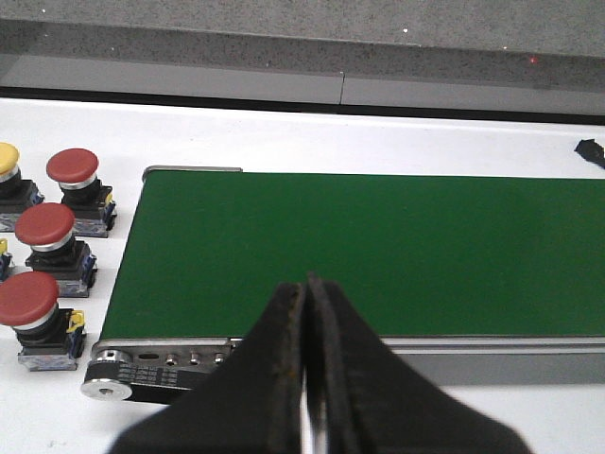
The distance from the camera to the yellow button near 7,161 is 14.3 in.
The distance from the camera to the surface at 392,300 is 12.1 in.
The distance from the camera to the surface at 575,234 is 14.1 in.
The distance from the camera to the surface at 102,310 is 14.2 in.
The distance from the camera to the surface at 249,57 is 20.0 in.
The distance from the camera to the surface at 394,30 is 20.5 in.
The depth at the surface at 330,45 is 19.7 in.
